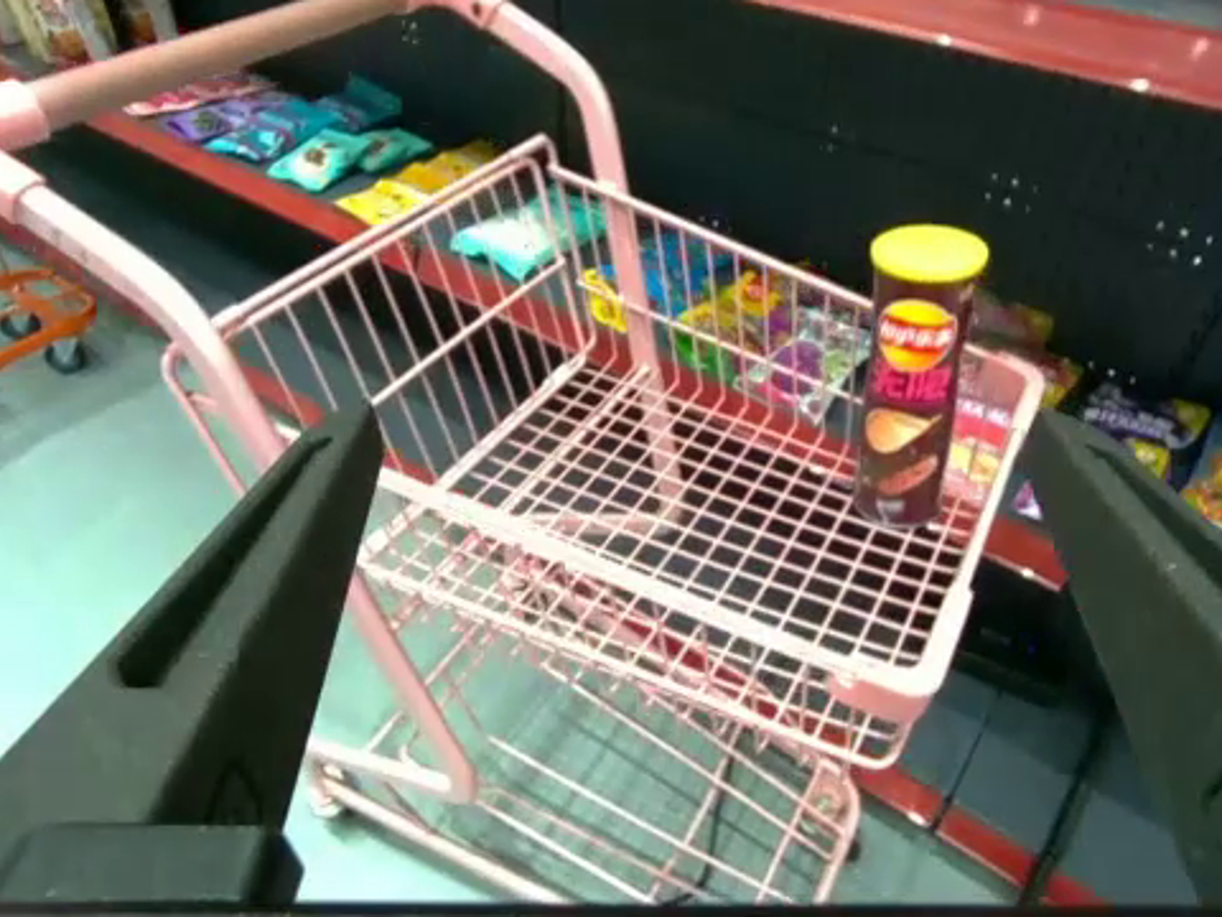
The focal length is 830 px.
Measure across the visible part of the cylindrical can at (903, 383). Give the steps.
True size ≈ 21.0 cm
Opposite edges: (876, 521), (935, 224)
Size in pixels = √((935 − 876)² + (521 − 224)²) = 303 px
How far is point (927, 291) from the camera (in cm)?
49.1
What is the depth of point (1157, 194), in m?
0.80
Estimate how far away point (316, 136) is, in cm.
124.4
